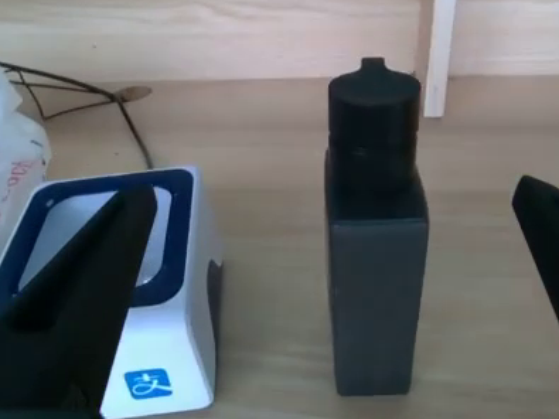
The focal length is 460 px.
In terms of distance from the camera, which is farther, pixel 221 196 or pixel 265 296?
pixel 221 196

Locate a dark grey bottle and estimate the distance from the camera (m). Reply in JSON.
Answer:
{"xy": [377, 283], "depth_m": 0.159}

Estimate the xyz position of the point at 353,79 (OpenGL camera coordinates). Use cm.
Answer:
(2.4, 4.1, -14.7)

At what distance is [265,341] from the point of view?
242mm

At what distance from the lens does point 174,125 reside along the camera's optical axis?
0.464 meters

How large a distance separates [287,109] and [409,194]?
0.327m

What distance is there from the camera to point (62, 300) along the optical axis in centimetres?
8.4

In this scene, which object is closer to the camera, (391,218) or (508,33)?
(391,218)

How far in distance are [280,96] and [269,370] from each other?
326mm

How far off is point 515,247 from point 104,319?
255 millimetres

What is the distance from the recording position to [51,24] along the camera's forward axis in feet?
1.833

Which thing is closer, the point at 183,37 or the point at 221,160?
the point at 221,160

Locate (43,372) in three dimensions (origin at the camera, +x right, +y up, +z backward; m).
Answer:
(-0.035, -0.024, -0.070)

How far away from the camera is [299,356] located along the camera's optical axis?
23.2 cm

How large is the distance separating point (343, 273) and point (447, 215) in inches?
6.82

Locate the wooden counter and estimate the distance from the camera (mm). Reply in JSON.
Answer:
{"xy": [532, 156], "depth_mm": 345}

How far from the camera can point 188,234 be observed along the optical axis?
8.63 inches

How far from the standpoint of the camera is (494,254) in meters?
0.271

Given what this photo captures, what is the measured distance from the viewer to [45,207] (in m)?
0.246
